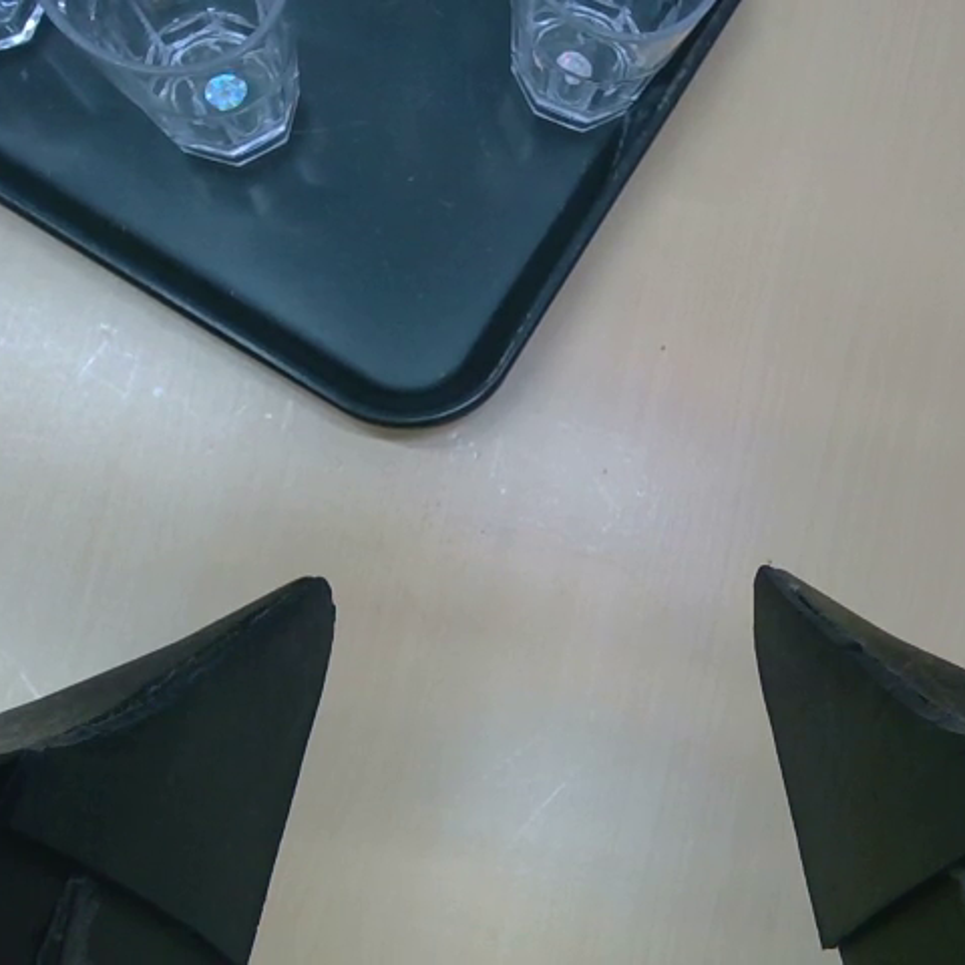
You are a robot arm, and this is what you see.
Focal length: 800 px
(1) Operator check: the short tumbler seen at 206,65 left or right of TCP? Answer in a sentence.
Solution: For alignment with the short tumbler seen at 206,65, the direction of travel is left.
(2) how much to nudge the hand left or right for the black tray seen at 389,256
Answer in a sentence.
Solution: Measured left/right from the fingertips, the black tray sits 6 centimetres left.
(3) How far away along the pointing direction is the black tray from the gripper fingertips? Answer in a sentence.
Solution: In the gripper's forward direction, the gap from the tips to the black tray measures 16 centimetres.
